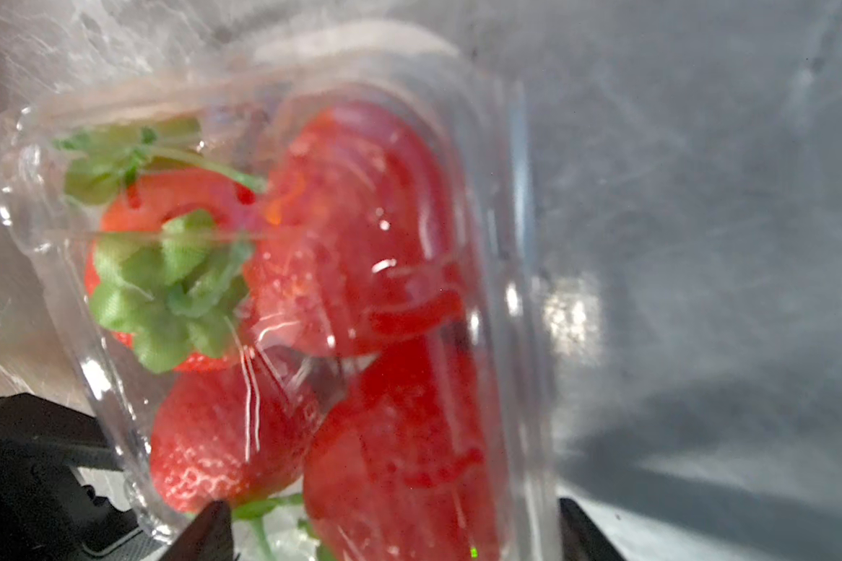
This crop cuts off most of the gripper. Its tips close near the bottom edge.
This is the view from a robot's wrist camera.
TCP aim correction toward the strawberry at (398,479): 0 cm to the right, 2 cm up
